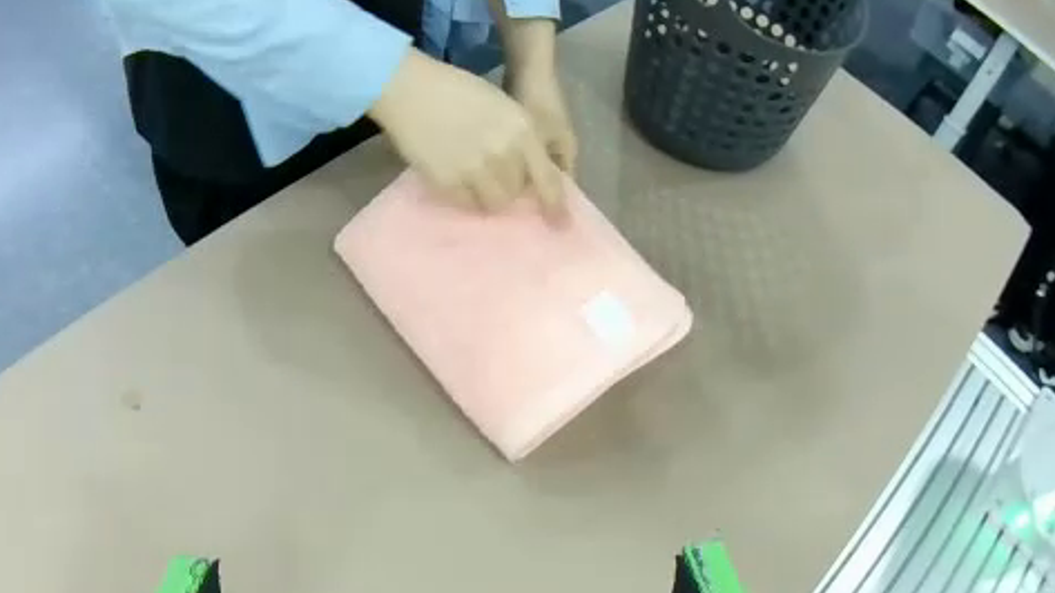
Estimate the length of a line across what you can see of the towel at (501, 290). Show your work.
Real span ≈ 19.7 cm
Opposite edges: (419, 358), (598, 210)
Apparent span = sqrt((598 - 419)^2 + (358 - 210)^2) = 232 px
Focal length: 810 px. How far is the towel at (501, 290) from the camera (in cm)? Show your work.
Depth = focal length * real span / apparent span = 810 * 19.7 / 232 = 68.8 cm
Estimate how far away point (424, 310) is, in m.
0.644
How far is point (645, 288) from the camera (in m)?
0.640
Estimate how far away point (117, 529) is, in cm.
57.0
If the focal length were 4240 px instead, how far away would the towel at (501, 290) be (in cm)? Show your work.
Depth = focal length * real span / apparent span = 4240 * 19.7 / 232 = 360.0 cm
